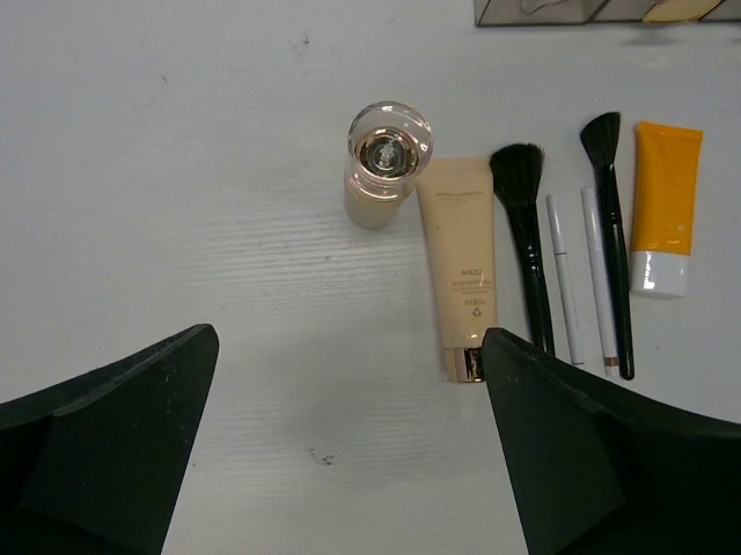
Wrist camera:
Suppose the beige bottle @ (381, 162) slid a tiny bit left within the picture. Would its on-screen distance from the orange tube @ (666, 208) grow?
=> Yes
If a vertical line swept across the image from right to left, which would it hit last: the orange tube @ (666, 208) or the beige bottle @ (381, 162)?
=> The beige bottle
